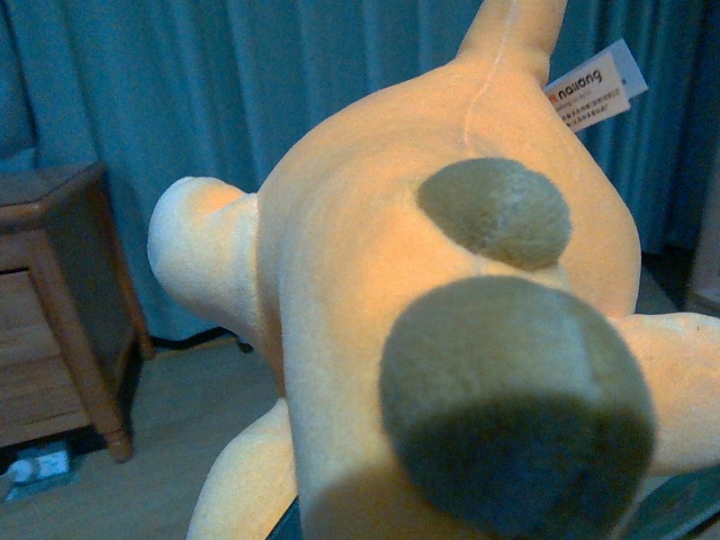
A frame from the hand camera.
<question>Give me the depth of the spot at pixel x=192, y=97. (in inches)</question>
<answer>Approx. 37.0 inches.</answer>
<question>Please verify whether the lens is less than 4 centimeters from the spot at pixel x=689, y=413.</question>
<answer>No.</answer>
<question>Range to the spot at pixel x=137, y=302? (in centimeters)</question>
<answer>Approx. 104.9 centimeters.</answer>
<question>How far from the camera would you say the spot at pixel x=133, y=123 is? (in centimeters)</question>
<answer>Approx. 93.3 centimeters.</answer>
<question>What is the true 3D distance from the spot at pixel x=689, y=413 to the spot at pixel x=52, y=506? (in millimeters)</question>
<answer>Approx. 941 millimeters.</answer>
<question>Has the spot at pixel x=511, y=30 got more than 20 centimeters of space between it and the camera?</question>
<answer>No.</answer>
